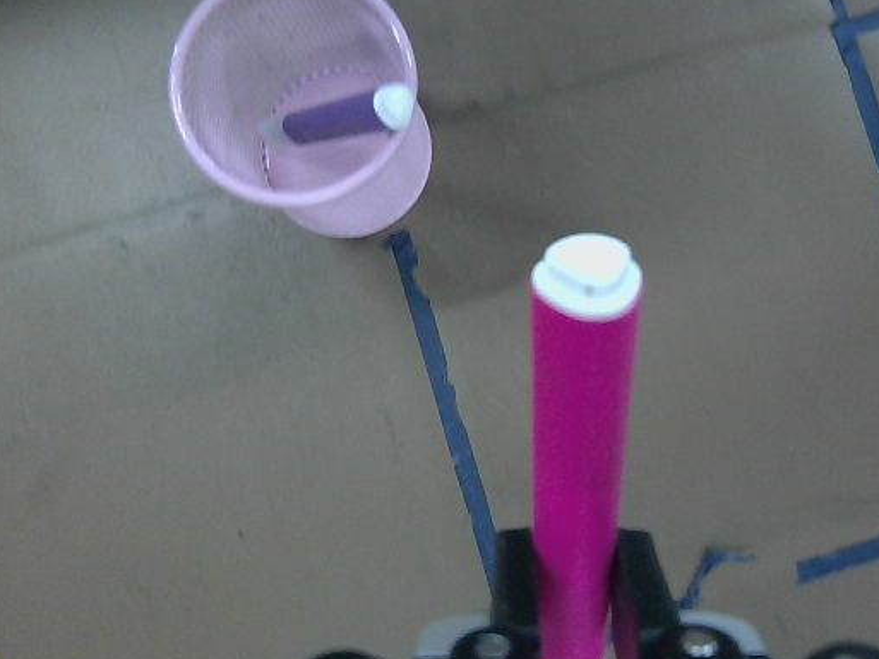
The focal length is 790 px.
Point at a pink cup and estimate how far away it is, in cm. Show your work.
Position in the image: (292, 35)
Endpoints: (179, 127), (415, 79)
Apparent size = sqrt((415 - 179)**2 + (127 - 79)**2) = 241 px
True size ~ 8.5 cm
Distance = focal length * true size / apparent size = 790 * 8.5 / 241 = 27.9 cm
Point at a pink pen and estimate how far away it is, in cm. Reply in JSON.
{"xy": [588, 278], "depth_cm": 11.1}
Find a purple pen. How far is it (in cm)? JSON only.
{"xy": [382, 108], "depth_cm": 27.2}
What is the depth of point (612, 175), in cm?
38.8
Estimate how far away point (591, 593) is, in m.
0.15
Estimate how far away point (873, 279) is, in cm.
38.3
